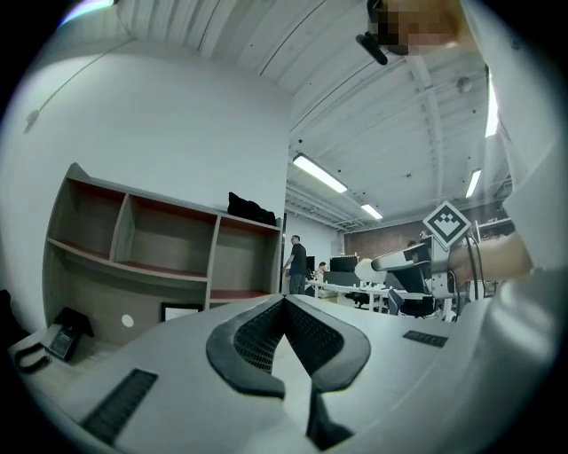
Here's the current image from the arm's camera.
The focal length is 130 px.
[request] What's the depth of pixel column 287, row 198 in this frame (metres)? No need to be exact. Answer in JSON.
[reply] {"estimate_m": 3.5}
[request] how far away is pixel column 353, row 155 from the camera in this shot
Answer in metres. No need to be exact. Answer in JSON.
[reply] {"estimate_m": 1.9}
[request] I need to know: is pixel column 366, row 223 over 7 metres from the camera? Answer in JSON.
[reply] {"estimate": false}
